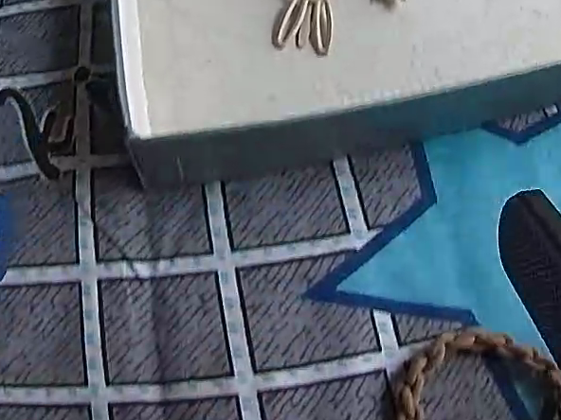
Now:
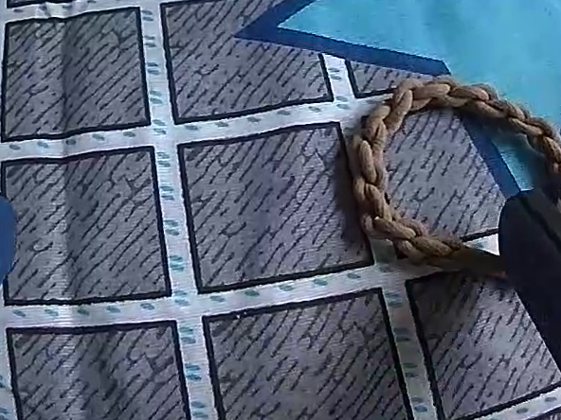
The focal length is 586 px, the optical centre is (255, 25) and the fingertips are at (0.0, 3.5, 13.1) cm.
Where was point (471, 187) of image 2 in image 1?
[487, 410]
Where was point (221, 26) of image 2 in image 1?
[288, 288]
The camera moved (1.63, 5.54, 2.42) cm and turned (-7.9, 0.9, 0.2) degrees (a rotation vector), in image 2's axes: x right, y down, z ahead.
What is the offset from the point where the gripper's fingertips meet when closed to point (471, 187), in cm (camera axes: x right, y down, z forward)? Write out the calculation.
Same point in image 1: (487, 410)
Lens distortion: too large to triangulate
Estimated depth ≈ 12.5 cm
Right of the camera ≈ 5.0 cm
Down from the camera ≈ 3.7 cm
From the fingertips = (right, down, depth) - fingertips = (5.0, 3.7, 12.5) - (0.0, 3.5, 13.1) = (5.0, 0.2, -0.6) cm
Between the fingers? maybe
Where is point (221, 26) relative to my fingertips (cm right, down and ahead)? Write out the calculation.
Same point in image 1: (288, 288)
Lens distortion: too large to triangulate
Estimated depth ≈ 14.8 cm
Right of the camera = (x - centre x) · depth / focal length = (221 - 255) · 14.8 / 586 = -0.9 cm
Down from the camera = (y - centre y) · depth / focal length = (26 - 25) · 14.8 / 586 = 0.0 cm
From the fingertips = (right, down, depth) - fingertips = (-0.9, 0.0, 14.8) - (0.0, 3.5, 13.1) = (-0.9, -3.5, 1.7) cm
Between the fingers? no
